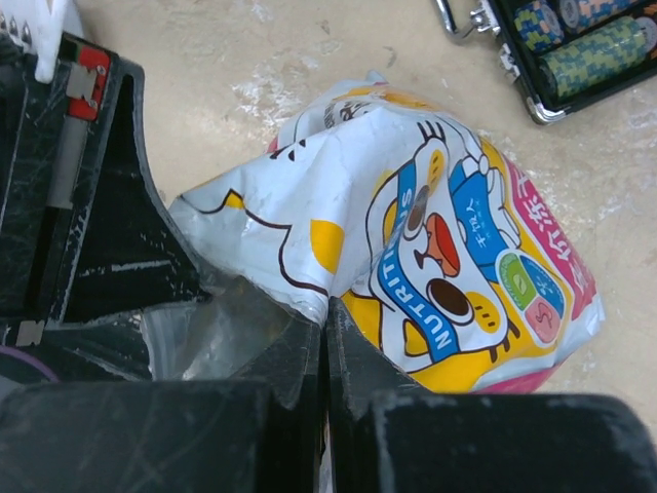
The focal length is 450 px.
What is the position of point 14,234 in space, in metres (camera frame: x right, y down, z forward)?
(-0.095, -0.004, 0.133)

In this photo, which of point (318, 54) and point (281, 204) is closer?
point (281, 204)

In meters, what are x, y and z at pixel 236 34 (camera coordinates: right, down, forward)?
(-0.092, -0.211, 0.445)

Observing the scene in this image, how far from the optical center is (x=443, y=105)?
0.410m

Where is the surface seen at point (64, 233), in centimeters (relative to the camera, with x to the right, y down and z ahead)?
(-8.8, -0.4, 14.7)

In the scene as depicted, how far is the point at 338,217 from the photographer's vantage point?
0.489 feet

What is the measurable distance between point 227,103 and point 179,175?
90mm

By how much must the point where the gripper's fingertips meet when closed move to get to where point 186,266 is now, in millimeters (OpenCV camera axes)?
(-64, -19, 57)

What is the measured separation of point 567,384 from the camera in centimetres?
40.6

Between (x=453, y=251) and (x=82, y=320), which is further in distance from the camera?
(x=453, y=251)

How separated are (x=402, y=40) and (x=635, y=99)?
0.680ft

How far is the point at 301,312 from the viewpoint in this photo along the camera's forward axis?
0.418 feet

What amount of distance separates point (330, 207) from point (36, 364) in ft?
1.693

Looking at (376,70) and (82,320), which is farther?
(376,70)

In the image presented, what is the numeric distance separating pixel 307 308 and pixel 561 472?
10.2 centimetres

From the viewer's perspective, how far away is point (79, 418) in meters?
0.032

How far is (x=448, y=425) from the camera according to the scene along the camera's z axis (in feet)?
0.104

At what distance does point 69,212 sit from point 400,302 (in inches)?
5.12

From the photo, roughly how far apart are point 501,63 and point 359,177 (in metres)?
0.274

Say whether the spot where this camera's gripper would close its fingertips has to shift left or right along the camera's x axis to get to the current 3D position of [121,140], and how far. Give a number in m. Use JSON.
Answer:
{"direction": "left", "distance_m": 0.071}

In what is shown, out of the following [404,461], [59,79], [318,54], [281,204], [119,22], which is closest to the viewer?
[404,461]

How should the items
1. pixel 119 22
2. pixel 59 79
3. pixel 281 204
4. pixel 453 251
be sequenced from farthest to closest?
pixel 119 22
pixel 453 251
pixel 281 204
pixel 59 79

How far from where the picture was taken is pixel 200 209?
0.626 ft

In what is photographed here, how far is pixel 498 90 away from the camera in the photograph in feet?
1.313

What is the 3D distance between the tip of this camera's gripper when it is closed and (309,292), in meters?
0.019

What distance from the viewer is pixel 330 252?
0.142 metres

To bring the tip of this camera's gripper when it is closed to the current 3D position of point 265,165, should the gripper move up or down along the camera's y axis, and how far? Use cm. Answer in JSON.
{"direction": "up", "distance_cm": 6.0}
